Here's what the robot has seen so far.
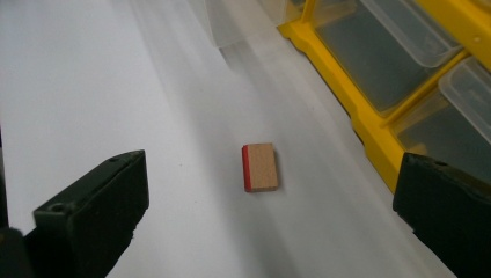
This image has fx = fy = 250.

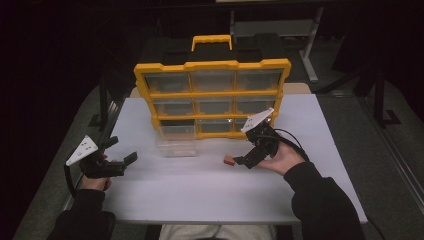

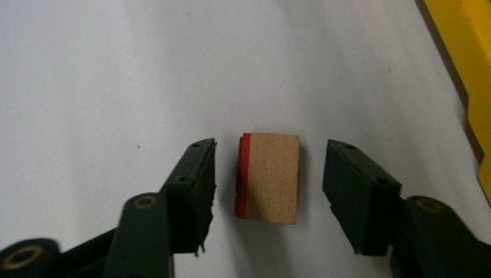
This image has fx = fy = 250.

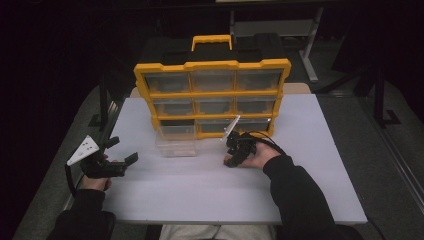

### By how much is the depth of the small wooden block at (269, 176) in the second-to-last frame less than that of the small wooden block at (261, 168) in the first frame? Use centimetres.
9.0 cm

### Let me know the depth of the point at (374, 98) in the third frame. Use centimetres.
~12.0 cm

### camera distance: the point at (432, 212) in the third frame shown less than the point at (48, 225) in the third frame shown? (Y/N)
Y

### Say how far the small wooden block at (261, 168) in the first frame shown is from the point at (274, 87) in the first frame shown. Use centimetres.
~8.7 cm

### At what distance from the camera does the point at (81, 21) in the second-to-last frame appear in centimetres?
~13.6 cm

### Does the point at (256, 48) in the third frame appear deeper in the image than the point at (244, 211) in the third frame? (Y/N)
Y

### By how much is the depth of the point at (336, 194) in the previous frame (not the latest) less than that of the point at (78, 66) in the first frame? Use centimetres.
16.0 cm

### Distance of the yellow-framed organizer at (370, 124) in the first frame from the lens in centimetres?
~19.9 cm

